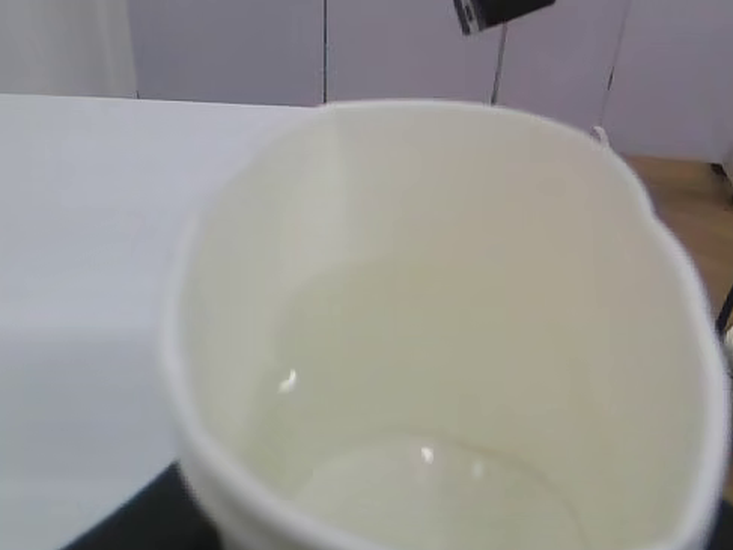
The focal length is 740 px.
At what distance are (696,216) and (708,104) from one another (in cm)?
32.9

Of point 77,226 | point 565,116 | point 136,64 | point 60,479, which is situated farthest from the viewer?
point 565,116

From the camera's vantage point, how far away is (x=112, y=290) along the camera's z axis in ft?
1.095

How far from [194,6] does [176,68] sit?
13.7cm

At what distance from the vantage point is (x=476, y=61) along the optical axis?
5.577 ft

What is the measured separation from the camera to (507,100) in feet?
6.014

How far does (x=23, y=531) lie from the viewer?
9.15 inches

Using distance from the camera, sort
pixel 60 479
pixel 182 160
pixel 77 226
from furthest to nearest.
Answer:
pixel 182 160 > pixel 77 226 > pixel 60 479

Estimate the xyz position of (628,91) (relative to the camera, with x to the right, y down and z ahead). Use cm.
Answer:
(68.1, -47.8, 188.9)

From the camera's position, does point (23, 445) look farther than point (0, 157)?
No

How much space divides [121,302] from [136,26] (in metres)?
1.355

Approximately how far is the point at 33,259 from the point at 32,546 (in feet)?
0.523

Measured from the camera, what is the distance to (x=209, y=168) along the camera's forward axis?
436 millimetres

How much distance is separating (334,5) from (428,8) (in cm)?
20.6

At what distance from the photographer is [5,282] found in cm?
33.6

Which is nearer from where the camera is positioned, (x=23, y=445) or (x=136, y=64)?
(x=23, y=445)

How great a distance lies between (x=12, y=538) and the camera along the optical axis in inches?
9.07

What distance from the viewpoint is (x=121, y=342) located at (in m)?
0.305

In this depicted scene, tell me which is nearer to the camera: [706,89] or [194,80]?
[194,80]

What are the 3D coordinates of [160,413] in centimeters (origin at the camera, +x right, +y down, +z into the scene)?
(-7.4, 5.0, 27.4)

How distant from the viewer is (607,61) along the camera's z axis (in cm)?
182.9

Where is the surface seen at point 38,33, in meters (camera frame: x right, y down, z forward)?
(-0.502, -0.370, 1.171)

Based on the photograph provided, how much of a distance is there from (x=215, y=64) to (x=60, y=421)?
4.689 ft
